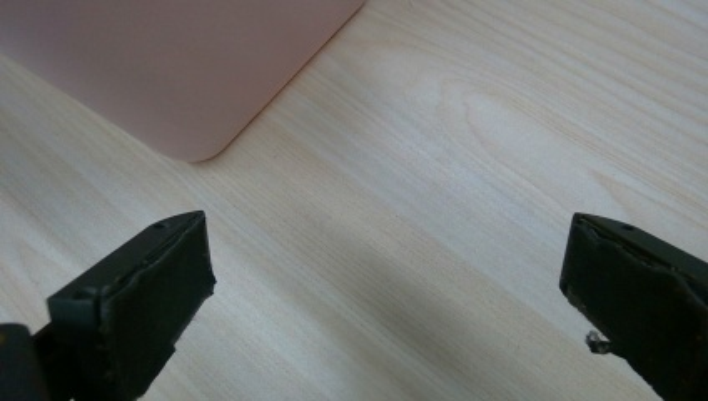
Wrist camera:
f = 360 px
### Depth of the spot at pixel column 643, row 76 from the viewer?
[A] 38.3 centimetres [B] 83.2 centimetres [C] 17.7 centimetres [D] 180.5 centimetres
[C] 17.7 centimetres

### Need depth of the spot at pixel column 309, row 24 from the camera.
[A] 74.1 centimetres [B] 35.5 centimetres [C] 8.1 centimetres [D] 17.0 centimetres
[D] 17.0 centimetres

### Camera-to-spot at pixel column 568, row 91 range?
[A] 17.7 centimetres [B] 34.4 centimetres
[A] 17.7 centimetres

### What's the depth of the spot at pixel column 515, row 141 in this frame?
[A] 33.0 centimetres [B] 8.9 centimetres [C] 17.2 centimetres
[C] 17.2 centimetres

### In this photo, does the spot at pixel column 316, row 283 lie less than 30 centimetres from the point the shot was taken from?
[A] No [B] Yes
[B] Yes

### depth of the spot at pixel column 465, row 124
[A] 75.7 centimetres [B] 17.6 centimetres [C] 36.5 centimetres
[B] 17.6 centimetres

### I'd like the distance from the camera to the spot at pixel column 473, row 223.
[A] 16.2 centimetres [B] 28.0 centimetres
[A] 16.2 centimetres

